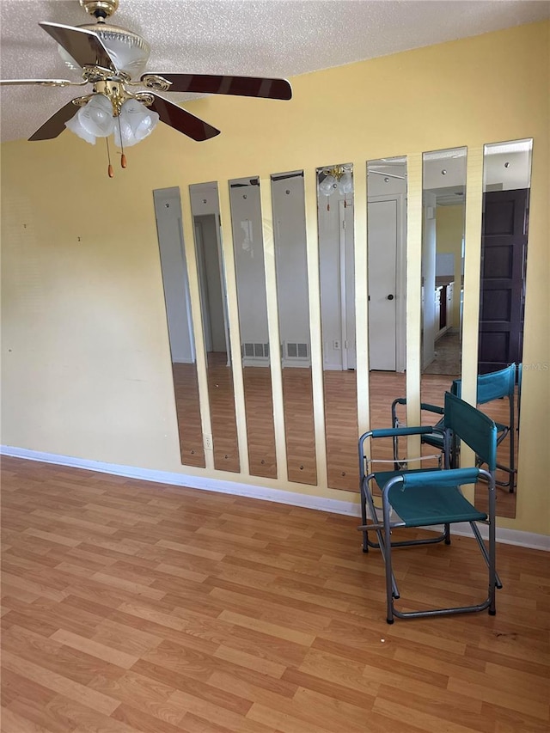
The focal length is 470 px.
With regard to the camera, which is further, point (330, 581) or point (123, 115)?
point (330, 581)

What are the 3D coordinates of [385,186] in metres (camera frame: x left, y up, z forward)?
(-0.57, 0.93, 2.45)

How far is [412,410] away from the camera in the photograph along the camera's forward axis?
2.63 m

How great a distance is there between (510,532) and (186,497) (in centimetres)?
199

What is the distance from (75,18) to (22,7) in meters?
0.19

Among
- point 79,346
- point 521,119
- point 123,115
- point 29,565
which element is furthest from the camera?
point 79,346

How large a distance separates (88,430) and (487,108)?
3364 millimetres

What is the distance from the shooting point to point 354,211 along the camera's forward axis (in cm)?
255

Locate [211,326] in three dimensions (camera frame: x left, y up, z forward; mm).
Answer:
(412, 264, 3088)

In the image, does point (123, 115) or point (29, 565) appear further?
point (29, 565)

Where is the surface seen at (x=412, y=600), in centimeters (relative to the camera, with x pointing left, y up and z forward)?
(-61, -104, 211)

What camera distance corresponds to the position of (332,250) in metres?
2.65

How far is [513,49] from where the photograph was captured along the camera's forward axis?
2.09 meters

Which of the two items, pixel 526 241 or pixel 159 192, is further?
pixel 159 192

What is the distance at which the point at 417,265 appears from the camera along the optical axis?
8.09ft

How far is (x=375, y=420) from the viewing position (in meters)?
2.74

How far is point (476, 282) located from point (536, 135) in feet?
2.23

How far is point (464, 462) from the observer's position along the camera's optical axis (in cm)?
257

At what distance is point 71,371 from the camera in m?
3.69

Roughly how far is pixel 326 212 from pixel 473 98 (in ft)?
2.83

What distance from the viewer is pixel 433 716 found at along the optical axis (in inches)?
62.1

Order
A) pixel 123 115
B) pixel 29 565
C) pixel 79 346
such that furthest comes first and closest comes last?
pixel 79 346
pixel 29 565
pixel 123 115

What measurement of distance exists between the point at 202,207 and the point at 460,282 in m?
1.58
